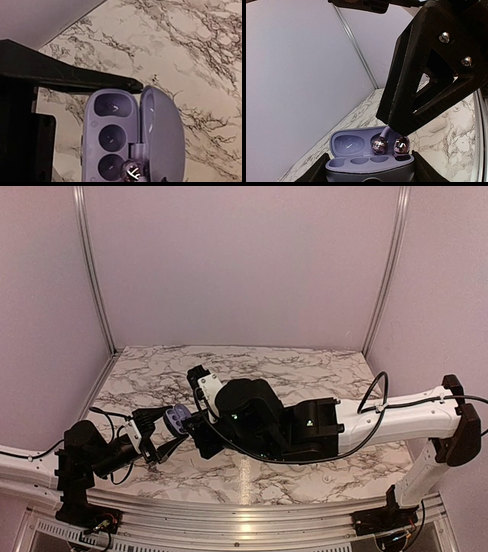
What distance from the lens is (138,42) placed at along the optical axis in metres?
0.494

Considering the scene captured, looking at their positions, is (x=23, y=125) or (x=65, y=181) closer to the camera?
(x=23, y=125)

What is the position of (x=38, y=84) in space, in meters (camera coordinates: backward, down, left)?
(-0.141, -0.003, 0.046)

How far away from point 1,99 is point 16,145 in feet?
0.109

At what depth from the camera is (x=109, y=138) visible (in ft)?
0.415

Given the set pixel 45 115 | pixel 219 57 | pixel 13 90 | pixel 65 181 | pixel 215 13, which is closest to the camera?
pixel 13 90

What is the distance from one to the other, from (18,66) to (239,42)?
16.17 inches

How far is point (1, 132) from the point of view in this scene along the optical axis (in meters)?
0.142

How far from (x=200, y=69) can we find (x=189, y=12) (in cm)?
14.9

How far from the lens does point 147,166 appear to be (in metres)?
0.112

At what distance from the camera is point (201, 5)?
1.674ft

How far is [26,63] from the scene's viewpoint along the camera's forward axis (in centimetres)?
13.2

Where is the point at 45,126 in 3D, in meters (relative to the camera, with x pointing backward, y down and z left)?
(-0.178, 0.025, 0.053)

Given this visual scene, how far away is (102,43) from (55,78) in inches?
15.52

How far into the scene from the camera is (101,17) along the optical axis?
1.847ft

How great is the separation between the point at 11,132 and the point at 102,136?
0.217ft

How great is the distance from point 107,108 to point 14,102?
6.5cm

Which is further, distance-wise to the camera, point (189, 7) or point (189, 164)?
point (189, 7)

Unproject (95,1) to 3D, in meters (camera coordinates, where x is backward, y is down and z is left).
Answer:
(-0.673, -0.238, 0.069)

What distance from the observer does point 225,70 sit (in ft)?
1.344

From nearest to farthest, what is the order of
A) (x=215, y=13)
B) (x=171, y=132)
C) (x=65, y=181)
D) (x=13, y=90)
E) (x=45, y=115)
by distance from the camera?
(x=171, y=132) → (x=13, y=90) → (x=45, y=115) → (x=65, y=181) → (x=215, y=13)

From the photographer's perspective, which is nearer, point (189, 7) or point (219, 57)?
point (219, 57)

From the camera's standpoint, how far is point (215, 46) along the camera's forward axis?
1.453 ft
